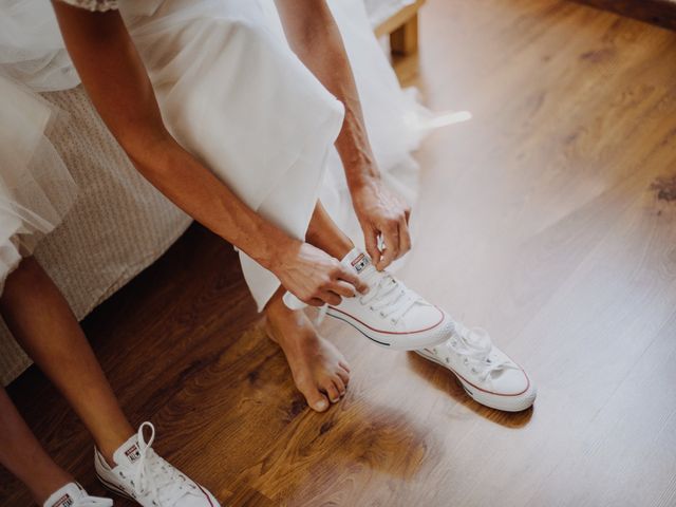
Prompt: which is deeper point (x=73, y=152) or point (x=654, y=150)
Answer in JSON.
Response: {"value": "point (x=654, y=150)"}

Prompt: I'm trying to figure out how much farther back point (x=434, y=150) is than point (x=545, y=300). Any idea, in m? Answer in JSON.
Response: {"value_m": 0.29}

Prompt: Find the distance between point (x=654, y=150) and the white canvas shoe at pixel (x=388, y=310). Report lengths in m. Answer in JSON.
Response: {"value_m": 0.66}

Prompt: please estimate depth for the white canvas shoe at pixel (x=388, y=310)
Report lengths in m. Answer in JSON.
Response: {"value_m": 1.58}

Prompt: If I drew a straight line from point (x=545, y=300) to point (x=73, y=152), how long would it be, in m? Answer in JSON.
Response: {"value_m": 0.76}

